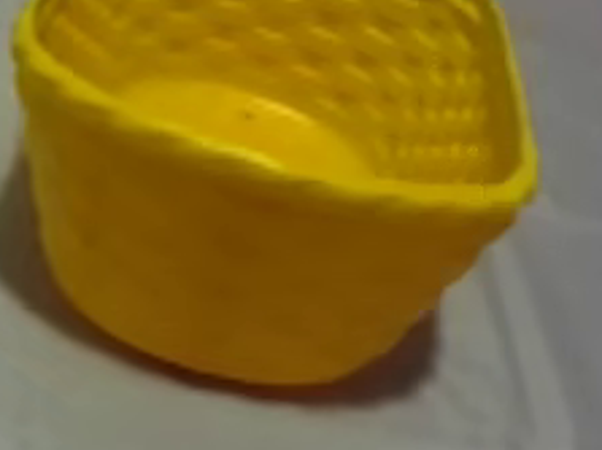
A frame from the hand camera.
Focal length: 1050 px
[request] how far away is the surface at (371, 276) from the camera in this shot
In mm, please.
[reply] It's roughly 332 millimetres from the lens.
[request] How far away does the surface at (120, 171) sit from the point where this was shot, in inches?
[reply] Roughly 12.2 inches.
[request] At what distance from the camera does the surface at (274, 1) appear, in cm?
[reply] The depth is 49.5 centimetres.
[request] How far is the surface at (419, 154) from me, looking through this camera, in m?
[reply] Estimated at 0.468 metres.
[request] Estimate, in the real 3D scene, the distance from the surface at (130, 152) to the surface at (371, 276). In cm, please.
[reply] Estimated: 8.6 centimetres.
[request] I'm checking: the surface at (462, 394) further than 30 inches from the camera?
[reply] Nope
